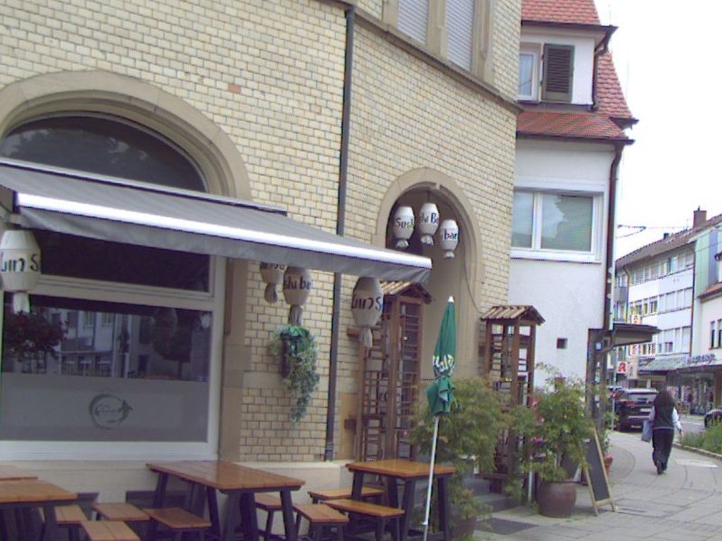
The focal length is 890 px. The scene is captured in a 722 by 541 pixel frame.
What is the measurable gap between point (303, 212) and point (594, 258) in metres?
7.33

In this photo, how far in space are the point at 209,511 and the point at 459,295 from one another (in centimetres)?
476

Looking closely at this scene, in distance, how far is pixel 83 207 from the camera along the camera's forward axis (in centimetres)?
519

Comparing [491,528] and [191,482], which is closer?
[191,482]

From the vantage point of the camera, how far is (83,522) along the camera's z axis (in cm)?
742

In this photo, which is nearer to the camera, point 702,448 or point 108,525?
point 108,525

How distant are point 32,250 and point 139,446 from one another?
9.36 feet

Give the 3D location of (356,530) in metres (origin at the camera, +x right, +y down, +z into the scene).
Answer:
(-0.04, 2.51, 8.67)

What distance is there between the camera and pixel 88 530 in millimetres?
7531

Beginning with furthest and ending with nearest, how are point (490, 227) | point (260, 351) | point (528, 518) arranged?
point (490, 227) > point (528, 518) > point (260, 351)

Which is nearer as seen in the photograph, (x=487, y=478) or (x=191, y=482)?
(x=191, y=482)

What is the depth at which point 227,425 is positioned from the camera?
8.43 meters

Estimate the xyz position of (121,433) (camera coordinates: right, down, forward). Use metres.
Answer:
(-2.17, 1.42, 7.90)

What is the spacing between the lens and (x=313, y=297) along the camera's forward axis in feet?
29.7

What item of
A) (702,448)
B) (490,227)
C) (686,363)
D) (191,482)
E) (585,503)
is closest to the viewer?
(191,482)

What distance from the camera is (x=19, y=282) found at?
546 cm

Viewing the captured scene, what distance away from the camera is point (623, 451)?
19.4 metres

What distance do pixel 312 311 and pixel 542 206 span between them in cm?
723

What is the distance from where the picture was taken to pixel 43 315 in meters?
15.8

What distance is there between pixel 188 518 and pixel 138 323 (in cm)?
707

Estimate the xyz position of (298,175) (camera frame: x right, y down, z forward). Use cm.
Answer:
(-63, -90, 908)

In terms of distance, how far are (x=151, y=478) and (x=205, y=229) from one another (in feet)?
10.2

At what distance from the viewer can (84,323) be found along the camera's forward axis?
1323cm
